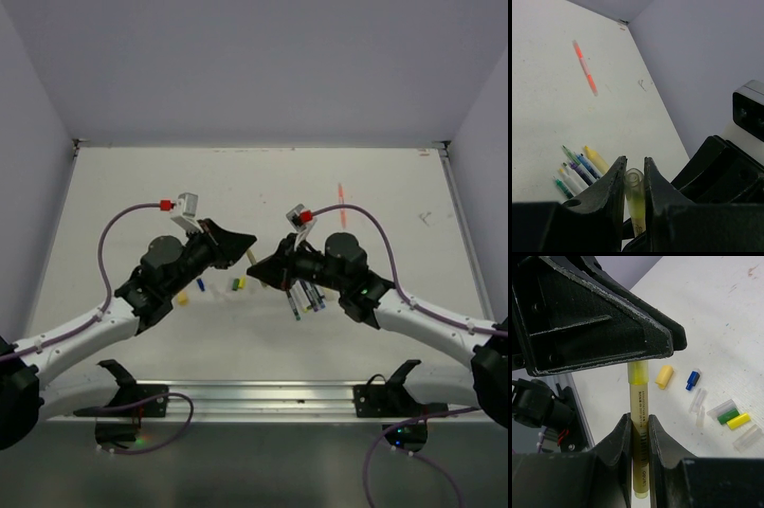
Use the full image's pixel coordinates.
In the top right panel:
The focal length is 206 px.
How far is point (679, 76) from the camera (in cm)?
76.8
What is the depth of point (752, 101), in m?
0.163
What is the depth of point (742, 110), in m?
0.176
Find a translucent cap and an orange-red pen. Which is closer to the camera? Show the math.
Translucent cap: at (634, 191), depth: about 12.6 cm
Orange-red pen: at (585, 68), depth: about 49.8 cm
Comparison: 12.6 < 49.8
Closer to the camera: translucent cap
